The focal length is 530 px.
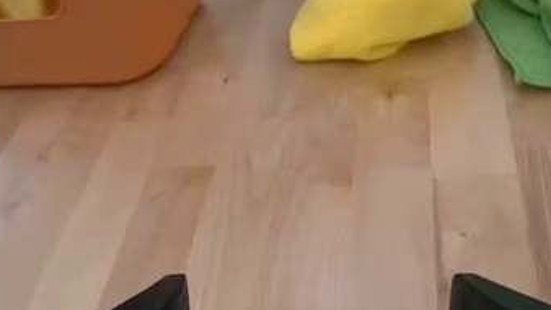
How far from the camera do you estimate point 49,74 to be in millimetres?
450

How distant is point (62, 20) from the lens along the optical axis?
1.300 feet

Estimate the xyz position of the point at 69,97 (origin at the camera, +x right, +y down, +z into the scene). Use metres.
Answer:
(-0.177, -0.049, 0.460)

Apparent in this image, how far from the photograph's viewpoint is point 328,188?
32.2 cm

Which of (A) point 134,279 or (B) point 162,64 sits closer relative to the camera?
(A) point 134,279

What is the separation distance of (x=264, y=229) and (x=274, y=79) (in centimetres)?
14.6

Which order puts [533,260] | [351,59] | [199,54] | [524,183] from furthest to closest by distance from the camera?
[199,54] → [351,59] → [524,183] → [533,260]

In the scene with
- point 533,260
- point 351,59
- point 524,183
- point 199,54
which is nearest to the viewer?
point 533,260

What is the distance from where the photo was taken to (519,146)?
12.40 inches

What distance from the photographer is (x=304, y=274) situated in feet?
0.921

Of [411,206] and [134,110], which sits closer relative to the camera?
[411,206]

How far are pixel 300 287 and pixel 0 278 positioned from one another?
0.195 m

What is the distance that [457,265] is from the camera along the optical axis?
0.266 metres

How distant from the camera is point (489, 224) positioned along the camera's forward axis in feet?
0.916

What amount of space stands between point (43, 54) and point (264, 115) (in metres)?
0.191

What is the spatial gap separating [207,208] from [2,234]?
147 mm

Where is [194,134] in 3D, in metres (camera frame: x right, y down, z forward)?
(-0.059, -0.014, 0.388)

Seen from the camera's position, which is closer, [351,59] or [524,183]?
[524,183]

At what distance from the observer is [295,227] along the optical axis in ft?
1.004

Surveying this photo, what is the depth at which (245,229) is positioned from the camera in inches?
12.32

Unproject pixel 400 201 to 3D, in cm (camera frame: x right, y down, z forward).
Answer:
(7.2, 2.7, 30.3)

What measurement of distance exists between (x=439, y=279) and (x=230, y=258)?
0.115 metres

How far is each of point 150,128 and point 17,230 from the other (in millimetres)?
119
